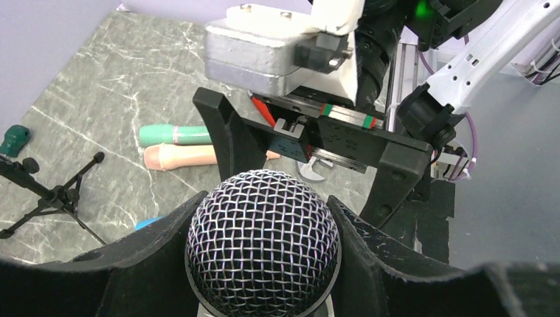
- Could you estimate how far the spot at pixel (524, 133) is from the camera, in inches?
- Roughly 23.9 inches.
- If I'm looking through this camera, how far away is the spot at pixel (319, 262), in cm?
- Looks like 10.0 centimetres.
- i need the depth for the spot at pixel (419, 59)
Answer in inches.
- The camera is 27.9 inches from the spot at pixel (419, 59).
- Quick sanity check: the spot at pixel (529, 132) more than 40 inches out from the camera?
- nope
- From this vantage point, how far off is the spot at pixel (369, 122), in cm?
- Looks like 17.0 centimetres.
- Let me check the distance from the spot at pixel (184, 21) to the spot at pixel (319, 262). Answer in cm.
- Somewhere around 86.7 centimetres.
